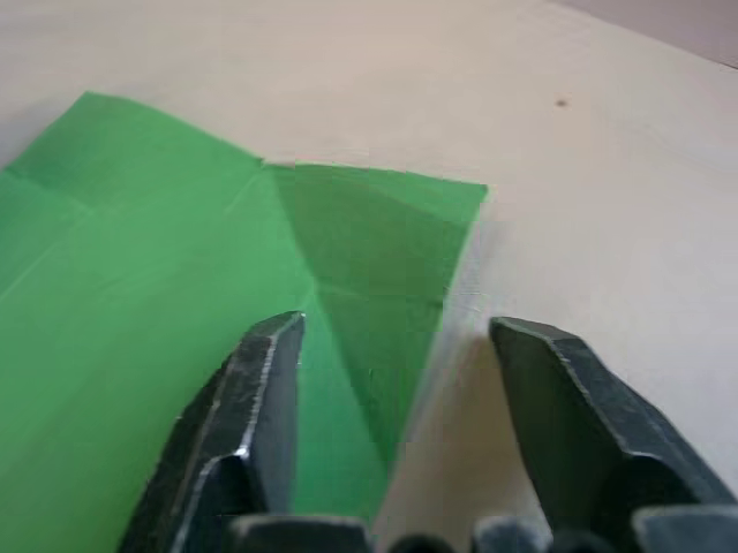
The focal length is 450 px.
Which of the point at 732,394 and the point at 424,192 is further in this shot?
the point at 424,192

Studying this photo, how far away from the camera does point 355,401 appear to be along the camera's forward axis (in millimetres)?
97

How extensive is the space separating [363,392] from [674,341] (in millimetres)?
75

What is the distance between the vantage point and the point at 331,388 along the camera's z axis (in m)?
0.099

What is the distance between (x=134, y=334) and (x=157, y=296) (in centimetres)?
1.2

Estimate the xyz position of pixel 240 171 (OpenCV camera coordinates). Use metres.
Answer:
(-0.041, -0.032, 0.142)

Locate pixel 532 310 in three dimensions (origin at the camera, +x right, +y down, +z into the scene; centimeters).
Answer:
(4.1, 0.9, 11.4)

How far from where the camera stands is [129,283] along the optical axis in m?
0.116

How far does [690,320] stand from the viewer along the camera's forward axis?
0.109m

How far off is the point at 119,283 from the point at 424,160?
93mm

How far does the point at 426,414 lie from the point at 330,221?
0.180 ft

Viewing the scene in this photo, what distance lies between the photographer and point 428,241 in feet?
0.373

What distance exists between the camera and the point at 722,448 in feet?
0.304

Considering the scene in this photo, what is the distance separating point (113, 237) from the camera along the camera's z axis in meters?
0.125

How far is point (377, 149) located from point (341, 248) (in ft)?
0.140

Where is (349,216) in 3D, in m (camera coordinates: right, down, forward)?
(-0.005, -0.015, 0.120)

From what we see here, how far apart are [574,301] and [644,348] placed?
1.9cm

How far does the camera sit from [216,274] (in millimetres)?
119

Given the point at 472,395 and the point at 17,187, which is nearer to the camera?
the point at 472,395

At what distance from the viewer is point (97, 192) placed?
14.0 centimetres

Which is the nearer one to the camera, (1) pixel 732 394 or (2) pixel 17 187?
(1) pixel 732 394
